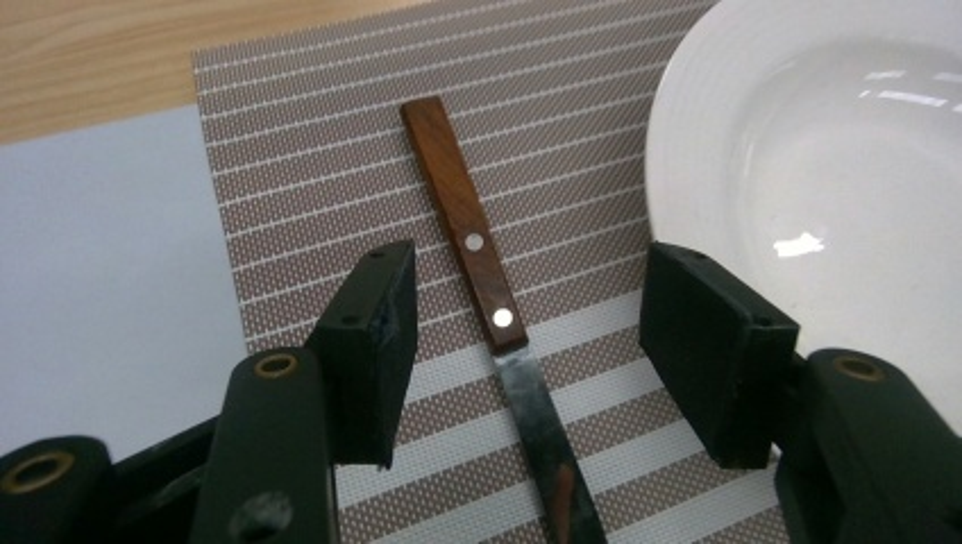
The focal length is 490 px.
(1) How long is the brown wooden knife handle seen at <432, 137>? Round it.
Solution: 10cm
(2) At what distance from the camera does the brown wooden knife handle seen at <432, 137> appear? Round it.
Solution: 18cm
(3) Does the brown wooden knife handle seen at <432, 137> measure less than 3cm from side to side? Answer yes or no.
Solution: Yes
